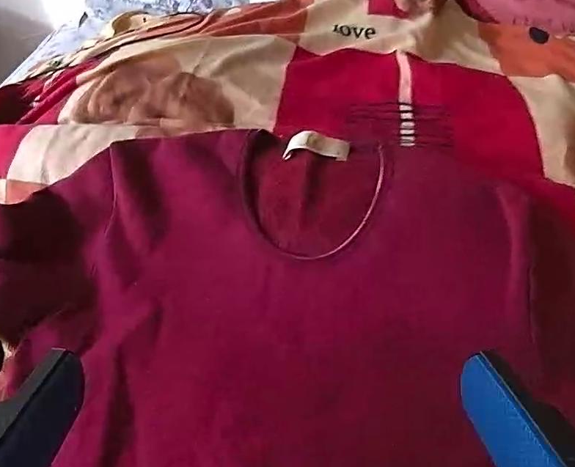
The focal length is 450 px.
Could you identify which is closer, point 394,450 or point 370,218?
point 394,450

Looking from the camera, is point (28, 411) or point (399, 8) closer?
point (28, 411)

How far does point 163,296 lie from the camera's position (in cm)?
30.1

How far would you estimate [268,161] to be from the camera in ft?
1.095

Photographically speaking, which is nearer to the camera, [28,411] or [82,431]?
[28,411]

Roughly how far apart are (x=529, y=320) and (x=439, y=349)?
0.193 ft

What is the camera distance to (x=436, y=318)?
25.3cm

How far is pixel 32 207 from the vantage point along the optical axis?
32.7 cm

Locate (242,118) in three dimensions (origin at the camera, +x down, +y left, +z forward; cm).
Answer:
(-11.8, 4.6, 45.5)

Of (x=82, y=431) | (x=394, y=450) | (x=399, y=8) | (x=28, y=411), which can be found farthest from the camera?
(x=399, y=8)

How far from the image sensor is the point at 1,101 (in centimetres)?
54.2

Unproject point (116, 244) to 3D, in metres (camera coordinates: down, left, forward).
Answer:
(0.009, 0.130, 0.328)

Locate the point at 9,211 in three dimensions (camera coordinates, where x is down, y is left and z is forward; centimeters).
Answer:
(-1.7, 21.7, 30.8)

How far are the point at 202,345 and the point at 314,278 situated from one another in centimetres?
8.2

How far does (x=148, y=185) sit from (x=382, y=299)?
0.193 m

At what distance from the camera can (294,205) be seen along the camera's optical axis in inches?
12.14

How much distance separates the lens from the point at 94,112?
451 millimetres

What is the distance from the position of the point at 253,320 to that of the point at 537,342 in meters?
0.175

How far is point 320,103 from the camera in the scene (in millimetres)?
462

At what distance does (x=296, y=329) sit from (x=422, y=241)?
95 millimetres

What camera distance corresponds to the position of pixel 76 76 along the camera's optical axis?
51.5 centimetres

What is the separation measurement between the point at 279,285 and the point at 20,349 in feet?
0.642

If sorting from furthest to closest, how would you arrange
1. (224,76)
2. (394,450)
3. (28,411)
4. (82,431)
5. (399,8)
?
(399,8), (224,76), (82,431), (394,450), (28,411)
